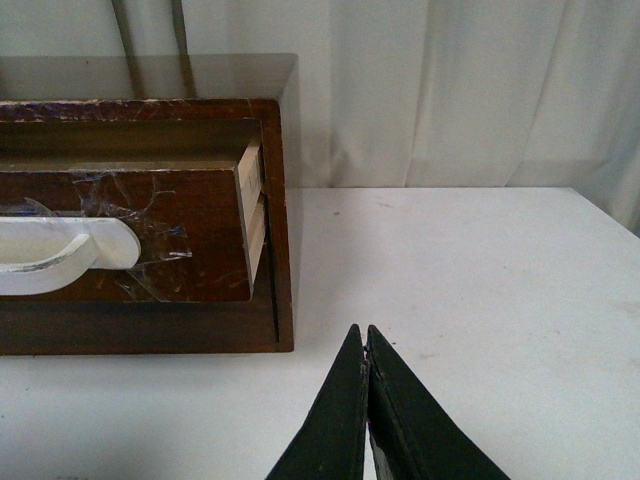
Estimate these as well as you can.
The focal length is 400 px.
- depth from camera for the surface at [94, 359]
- I'd say 34.4 centimetres.
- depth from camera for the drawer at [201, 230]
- I'd say 19.9 centimetres.
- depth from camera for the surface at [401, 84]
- I'd say 54.4 centimetres.
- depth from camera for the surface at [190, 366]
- I'd say 33.7 centimetres.
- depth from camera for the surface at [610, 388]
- I'd say 31.9 centimetres.
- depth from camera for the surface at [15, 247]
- I'd say 19.9 centimetres.
